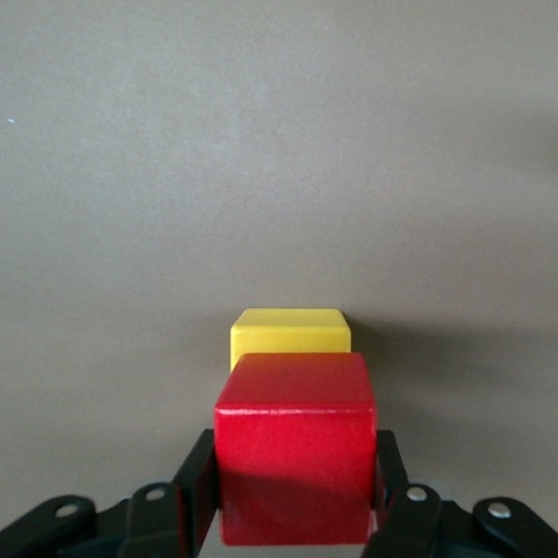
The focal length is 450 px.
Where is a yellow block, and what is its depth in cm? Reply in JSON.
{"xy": [288, 337], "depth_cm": 18.5}
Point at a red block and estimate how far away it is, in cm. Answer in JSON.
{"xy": [294, 463], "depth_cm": 13.8}
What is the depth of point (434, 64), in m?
0.222
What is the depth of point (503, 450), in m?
0.246
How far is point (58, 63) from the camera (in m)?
0.214
